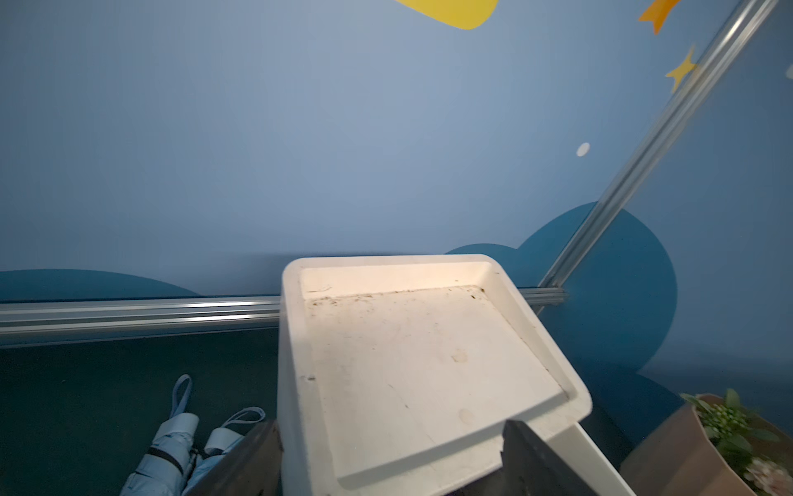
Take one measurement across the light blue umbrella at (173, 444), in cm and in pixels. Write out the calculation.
Actual span ≈ 5.3 cm
Endpoints: (155, 435), (195, 456)
Span in the image = √((195 - 155)² + (456 - 435)²) = 45 px
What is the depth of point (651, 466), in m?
0.427
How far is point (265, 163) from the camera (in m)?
0.366
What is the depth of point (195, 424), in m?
0.349
